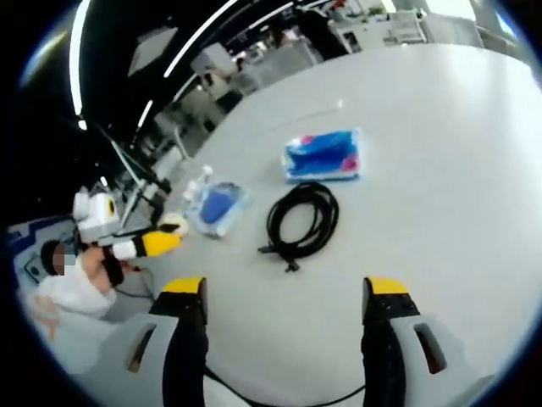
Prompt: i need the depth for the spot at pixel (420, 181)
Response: about 17.8 cm

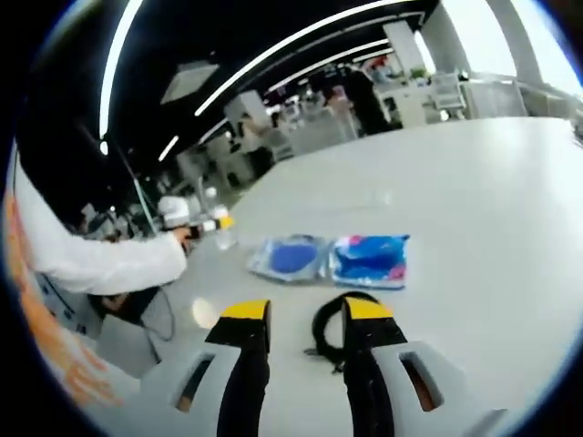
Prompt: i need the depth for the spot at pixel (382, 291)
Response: about 26.2 cm

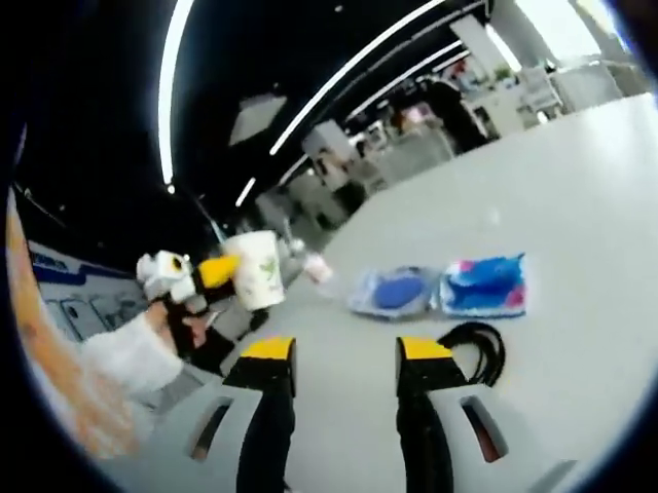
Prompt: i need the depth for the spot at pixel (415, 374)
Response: about 7.0 cm

